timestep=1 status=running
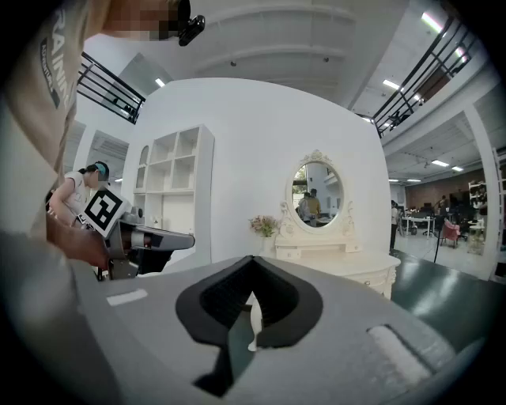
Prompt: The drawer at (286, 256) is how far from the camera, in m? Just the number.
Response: 0.762

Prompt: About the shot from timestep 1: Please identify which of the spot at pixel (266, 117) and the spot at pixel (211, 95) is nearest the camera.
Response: spot at pixel (266, 117)

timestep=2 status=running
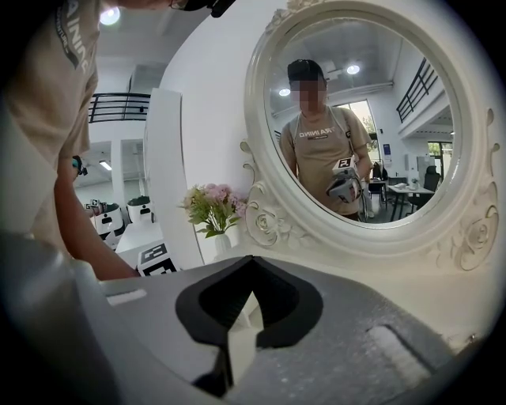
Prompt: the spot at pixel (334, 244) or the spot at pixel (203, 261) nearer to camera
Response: spot at pixel (334, 244)

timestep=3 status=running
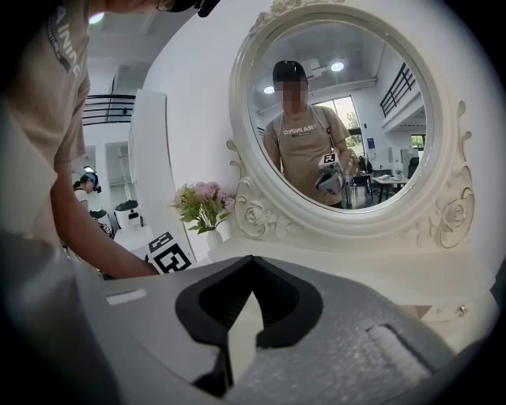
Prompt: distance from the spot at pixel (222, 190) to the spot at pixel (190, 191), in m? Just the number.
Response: 0.110

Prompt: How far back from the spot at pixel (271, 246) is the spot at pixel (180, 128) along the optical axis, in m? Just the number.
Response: 0.267

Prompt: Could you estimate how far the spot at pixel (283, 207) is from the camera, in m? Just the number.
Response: 0.277

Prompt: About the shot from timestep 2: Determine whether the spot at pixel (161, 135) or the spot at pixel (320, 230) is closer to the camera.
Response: spot at pixel (320, 230)

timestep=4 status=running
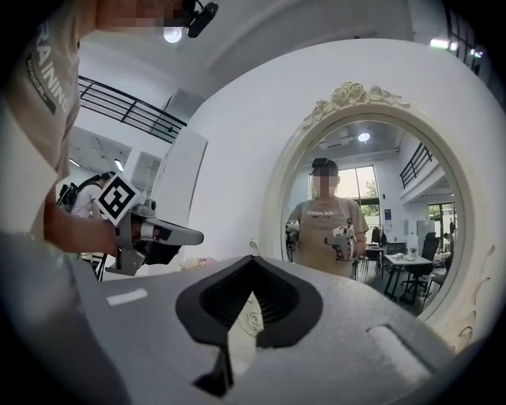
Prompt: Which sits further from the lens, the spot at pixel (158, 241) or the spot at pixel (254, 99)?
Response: spot at pixel (254, 99)

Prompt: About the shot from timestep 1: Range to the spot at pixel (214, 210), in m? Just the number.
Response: 1.127

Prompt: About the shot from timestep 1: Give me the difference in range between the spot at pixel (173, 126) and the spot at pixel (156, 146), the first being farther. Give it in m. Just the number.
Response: 0.271

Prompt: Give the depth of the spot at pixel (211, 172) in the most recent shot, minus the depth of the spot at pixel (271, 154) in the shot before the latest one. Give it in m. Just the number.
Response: 0.428

